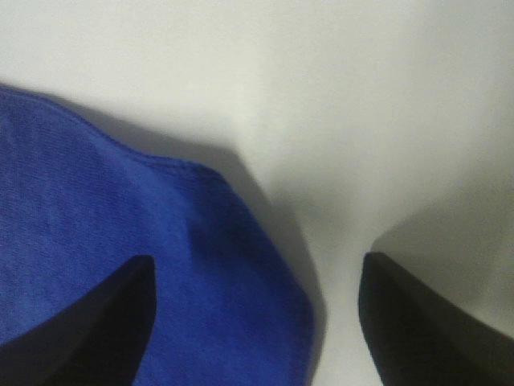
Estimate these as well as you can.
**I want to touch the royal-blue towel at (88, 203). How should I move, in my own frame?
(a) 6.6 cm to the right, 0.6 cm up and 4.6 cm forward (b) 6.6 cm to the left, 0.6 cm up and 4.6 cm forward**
b

